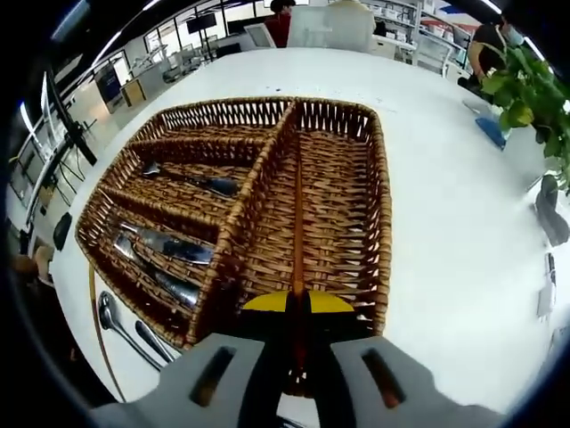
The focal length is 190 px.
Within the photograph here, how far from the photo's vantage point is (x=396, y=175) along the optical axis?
0.655 ft

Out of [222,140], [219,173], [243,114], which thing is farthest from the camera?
[243,114]

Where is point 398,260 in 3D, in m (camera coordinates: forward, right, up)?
(0.144, 0.091, -0.047)

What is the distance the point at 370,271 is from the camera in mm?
118

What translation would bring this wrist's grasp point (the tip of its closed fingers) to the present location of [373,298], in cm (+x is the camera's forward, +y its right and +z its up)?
(-3.6, 3.3, 0.4)

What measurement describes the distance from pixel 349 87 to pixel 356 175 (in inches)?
11.34

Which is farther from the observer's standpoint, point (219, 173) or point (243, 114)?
point (243, 114)

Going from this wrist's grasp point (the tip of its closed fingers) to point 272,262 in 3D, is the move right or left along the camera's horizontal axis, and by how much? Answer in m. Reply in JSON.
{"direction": "left", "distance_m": 0.030}

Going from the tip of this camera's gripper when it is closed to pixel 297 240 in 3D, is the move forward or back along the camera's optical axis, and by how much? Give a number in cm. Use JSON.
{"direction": "forward", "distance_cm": 1.9}

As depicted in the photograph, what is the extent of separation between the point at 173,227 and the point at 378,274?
0.178 meters

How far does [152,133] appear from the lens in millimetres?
242

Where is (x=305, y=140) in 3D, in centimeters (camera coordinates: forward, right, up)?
(21.9, 1.2, 8.2)

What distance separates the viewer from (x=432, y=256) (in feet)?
0.466

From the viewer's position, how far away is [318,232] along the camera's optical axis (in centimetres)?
15.7

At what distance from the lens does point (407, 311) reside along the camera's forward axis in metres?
0.118

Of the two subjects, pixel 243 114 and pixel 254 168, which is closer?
pixel 254 168

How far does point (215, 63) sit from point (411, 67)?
34.88 inches

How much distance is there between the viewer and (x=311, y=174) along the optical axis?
19.1 centimetres

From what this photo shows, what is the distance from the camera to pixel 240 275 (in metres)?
0.132

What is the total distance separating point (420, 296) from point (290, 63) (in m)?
0.655

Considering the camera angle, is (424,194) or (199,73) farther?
(199,73)

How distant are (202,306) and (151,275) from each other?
0.100 m

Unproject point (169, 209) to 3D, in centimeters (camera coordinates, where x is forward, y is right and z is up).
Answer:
(12.9, -10.2, -0.2)

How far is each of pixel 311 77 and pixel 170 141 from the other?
1.218 feet

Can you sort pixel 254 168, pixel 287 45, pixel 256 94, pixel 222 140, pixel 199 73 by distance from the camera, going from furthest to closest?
1. pixel 287 45
2. pixel 199 73
3. pixel 256 94
4. pixel 222 140
5. pixel 254 168

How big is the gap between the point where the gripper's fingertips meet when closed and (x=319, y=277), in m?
0.010

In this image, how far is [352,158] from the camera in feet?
0.661
